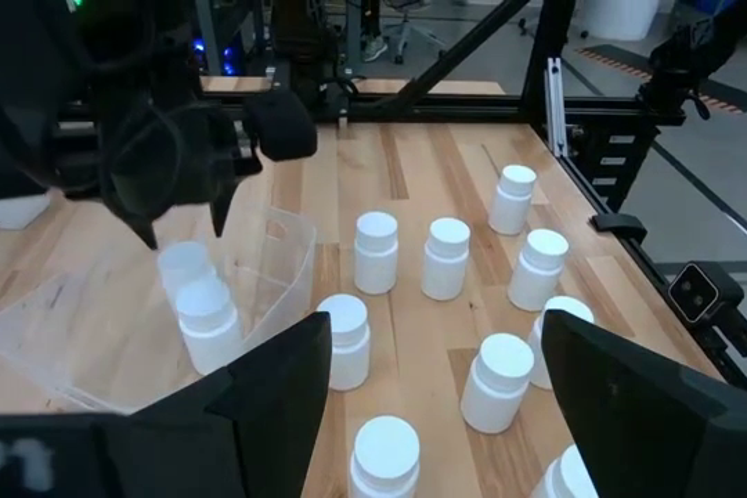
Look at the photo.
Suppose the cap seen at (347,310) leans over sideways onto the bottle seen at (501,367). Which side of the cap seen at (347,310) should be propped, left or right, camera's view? right
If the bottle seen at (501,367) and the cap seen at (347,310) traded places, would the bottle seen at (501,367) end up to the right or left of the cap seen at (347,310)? left
